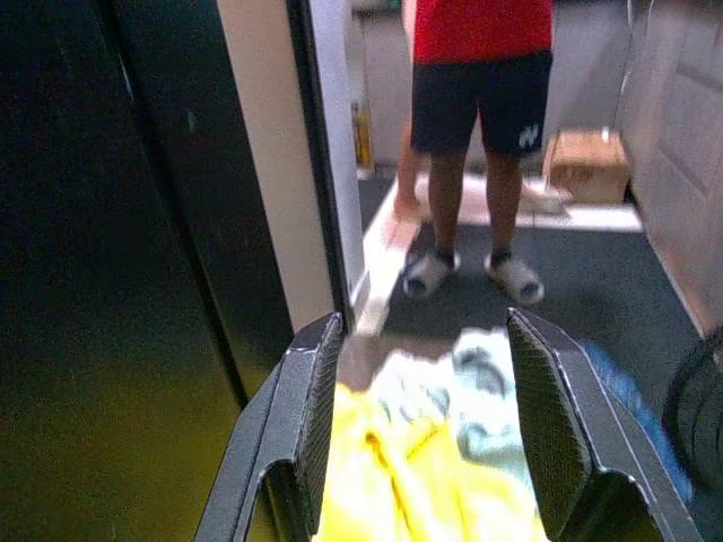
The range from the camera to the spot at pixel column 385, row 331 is 52.5 in.
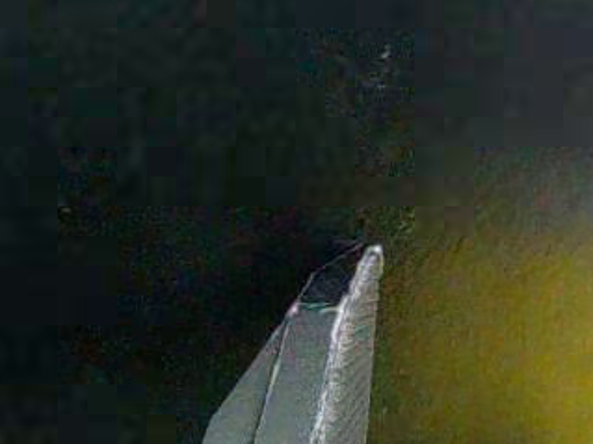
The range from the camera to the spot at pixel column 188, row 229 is 4.1 in.
